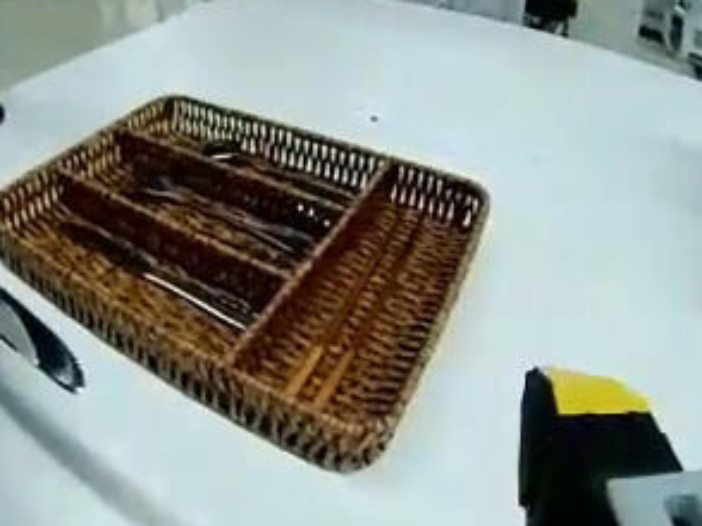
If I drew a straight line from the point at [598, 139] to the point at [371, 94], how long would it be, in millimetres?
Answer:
About 324 mm.
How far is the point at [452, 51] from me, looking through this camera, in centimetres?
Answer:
It's roughly 81.2 cm from the lens.
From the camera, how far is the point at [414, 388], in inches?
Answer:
The camera is 10.7 in from the point at [414, 388].
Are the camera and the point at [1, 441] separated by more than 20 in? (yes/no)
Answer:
no
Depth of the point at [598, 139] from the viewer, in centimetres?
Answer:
That's 61.7 cm.
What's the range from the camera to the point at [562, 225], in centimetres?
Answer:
Roughly 47.2 cm from the viewpoint.
